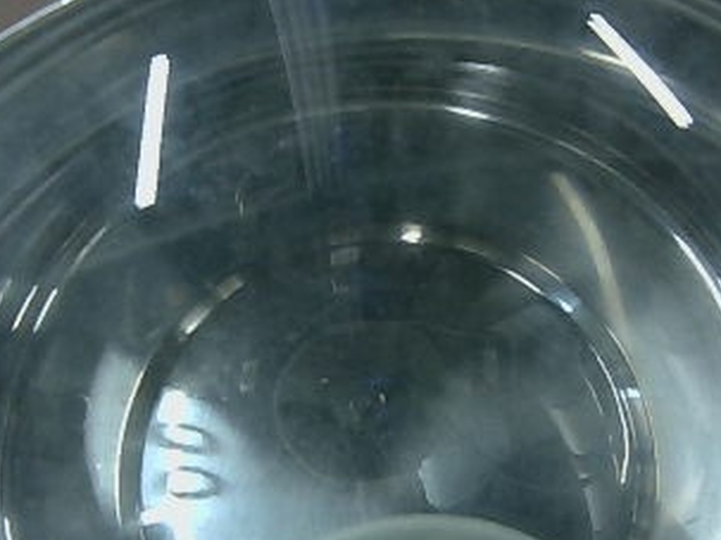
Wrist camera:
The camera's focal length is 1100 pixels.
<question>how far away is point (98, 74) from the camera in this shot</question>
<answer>approx. 0.183m</answer>
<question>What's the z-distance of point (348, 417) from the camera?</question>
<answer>approx. 0.265m</answer>
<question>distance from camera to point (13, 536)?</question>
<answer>approx. 0.230m</answer>
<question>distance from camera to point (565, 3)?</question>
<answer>approx. 0.179m</answer>
